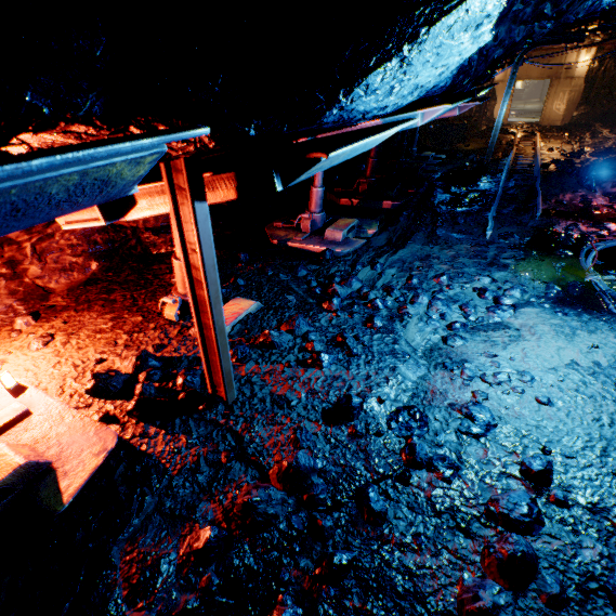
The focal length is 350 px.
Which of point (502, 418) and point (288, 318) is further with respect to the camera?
point (288, 318)

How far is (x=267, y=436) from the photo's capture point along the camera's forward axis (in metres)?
2.81

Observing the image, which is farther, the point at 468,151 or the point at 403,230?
the point at 468,151

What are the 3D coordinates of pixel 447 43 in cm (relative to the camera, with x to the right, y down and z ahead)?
(73, -137, 182)

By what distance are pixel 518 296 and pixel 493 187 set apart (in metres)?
5.99

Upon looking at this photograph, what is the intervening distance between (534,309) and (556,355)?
99 cm

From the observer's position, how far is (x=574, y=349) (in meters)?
3.64

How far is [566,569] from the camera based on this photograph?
6.47ft

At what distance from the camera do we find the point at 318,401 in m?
3.11

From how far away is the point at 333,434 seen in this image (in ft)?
9.23

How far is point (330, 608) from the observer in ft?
6.26

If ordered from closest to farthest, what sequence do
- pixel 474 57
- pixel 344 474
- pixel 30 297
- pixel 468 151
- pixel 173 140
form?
pixel 173 140, pixel 344 474, pixel 30 297, pixel 474 57, pixel 468 151

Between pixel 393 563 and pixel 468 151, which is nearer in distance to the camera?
pixel 393 563

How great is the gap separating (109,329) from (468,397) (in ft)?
13.1

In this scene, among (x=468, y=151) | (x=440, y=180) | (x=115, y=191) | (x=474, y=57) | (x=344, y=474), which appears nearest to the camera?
(x=115, y=191)

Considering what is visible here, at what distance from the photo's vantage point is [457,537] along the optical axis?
85.4 inches

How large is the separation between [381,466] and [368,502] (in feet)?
1.12

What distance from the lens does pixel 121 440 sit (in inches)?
108

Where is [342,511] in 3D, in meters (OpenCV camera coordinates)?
(0.24, 1.40, 2.35)

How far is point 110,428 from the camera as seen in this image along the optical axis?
9.34ft

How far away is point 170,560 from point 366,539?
1.21 m

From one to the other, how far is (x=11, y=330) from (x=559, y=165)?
47.1 ft

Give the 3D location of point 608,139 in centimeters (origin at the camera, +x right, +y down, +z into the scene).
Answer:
(1196, -669, 1370)
